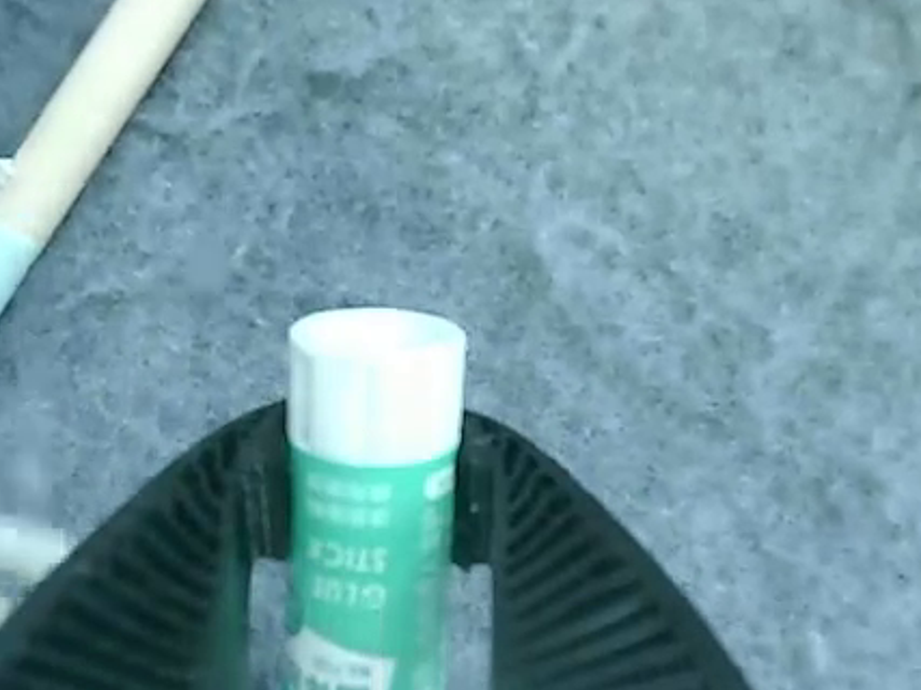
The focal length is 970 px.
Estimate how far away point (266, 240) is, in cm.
17.4
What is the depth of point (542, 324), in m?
0.174
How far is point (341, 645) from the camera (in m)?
0.115
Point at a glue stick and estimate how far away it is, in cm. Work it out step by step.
Location: (372, 555)
Endpoints: (292, 539), (451, 541)
Size in the image = sqrt((451 - 292)**2 + (541 - 539)**2) = 159 px
True size ~ 1.9 cm
Depth = focal length * true size / size in the image = 970 * 1.9 / 159 = 11.6 cm
